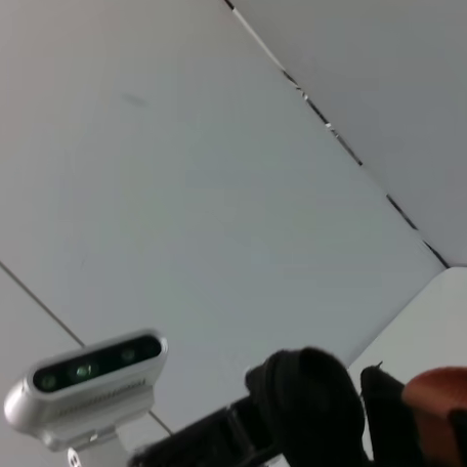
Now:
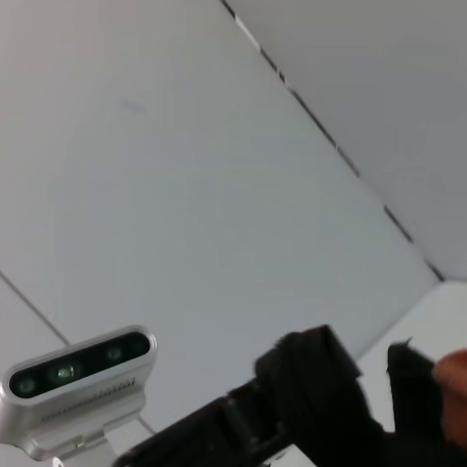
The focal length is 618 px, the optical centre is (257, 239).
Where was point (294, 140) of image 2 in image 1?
[295, 132]
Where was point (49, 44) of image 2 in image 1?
[51, 43]
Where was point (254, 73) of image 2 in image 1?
[254, 66]
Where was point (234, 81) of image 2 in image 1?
[234, 75]
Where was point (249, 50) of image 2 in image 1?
[248, 44]
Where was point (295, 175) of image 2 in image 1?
[297, 167]
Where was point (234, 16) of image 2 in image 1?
[232, 9]
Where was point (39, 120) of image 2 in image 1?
[43, 119]
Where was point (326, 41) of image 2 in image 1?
[324, 33]
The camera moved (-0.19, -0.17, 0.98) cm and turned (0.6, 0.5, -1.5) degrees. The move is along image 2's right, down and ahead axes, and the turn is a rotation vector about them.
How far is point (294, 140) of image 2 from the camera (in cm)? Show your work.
Same point in image 1: (295, 132)
Lens distortion: small
With the camera's turn undone = (295, 132) rotated by (-0.6, -0.5, 1.5) degrees = (292, 140)
Shift in x = 292 - 294 = -2 px, too small to triangulate
Depth by eye ≈ 75.9 cm
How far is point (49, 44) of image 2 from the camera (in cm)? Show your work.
Same point in image 1: (51, 43)
Lens distortion: small
With the camera's turn undone = (51, 43) rotated by (-0.6, -0.5, 1.5) degrees = (51, 44)
Shift in x = 51 - 49 = 2 px, too small to triangulate
Depth by eye ≈ 69.1 cm
